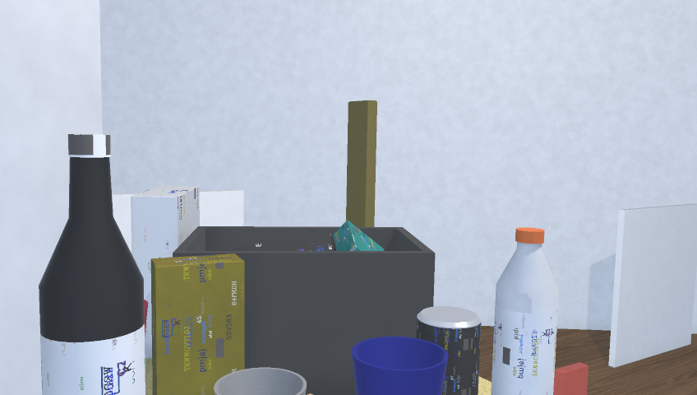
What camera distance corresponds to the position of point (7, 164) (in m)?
0.52

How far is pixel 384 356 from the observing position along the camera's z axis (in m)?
0.61

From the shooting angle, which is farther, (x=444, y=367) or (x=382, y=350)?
(x=382, y=350)

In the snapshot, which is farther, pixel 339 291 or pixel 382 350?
pixel 339 291

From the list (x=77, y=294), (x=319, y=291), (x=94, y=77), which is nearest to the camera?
(x=77, y=294)

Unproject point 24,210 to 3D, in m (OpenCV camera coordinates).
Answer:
(-0.287, 0.011, 0.535)

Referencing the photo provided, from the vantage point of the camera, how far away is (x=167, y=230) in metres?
0.80

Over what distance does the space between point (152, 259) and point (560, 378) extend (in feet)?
7.20

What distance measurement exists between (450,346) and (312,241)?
23.7 cm

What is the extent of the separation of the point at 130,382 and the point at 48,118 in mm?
254

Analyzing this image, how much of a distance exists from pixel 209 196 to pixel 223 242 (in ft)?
1.83

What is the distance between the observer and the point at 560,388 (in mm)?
2432

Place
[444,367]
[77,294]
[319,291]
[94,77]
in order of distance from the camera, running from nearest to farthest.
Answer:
[77,294] < [444,367] < [94,77] < [319,291]

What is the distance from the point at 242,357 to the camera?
0.64 meters

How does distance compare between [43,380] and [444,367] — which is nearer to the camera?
[43,380]

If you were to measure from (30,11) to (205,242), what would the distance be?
0.41 metres

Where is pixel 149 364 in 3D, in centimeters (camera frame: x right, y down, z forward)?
(-26.3, 21.9, 79.6)

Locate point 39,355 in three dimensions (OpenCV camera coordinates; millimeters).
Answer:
(-286, 146, 559)

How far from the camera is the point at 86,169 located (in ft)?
1.49

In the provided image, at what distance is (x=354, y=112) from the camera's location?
2.33 metres

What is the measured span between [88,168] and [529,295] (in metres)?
0.44

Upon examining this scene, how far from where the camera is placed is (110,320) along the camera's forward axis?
449 mm

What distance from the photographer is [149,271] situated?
0.80 m
